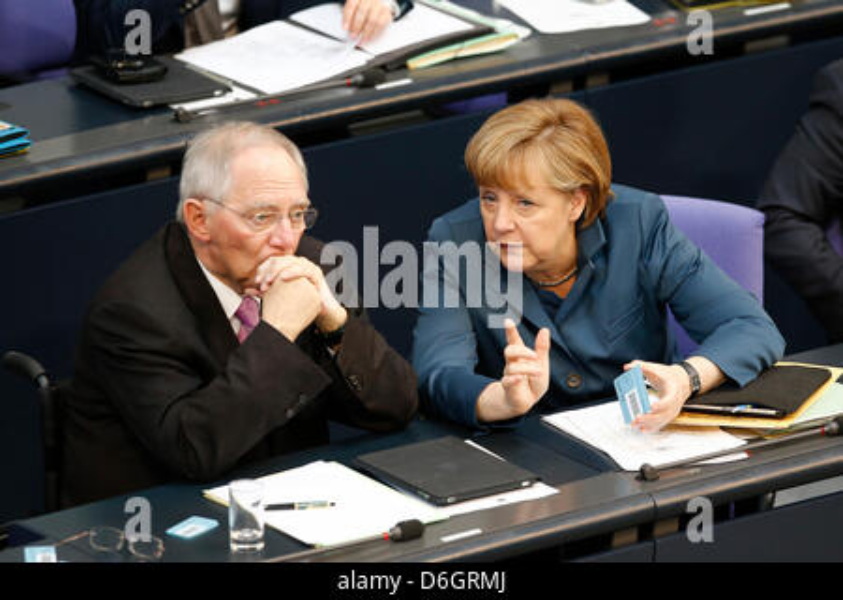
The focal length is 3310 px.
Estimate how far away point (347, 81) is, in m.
8.547
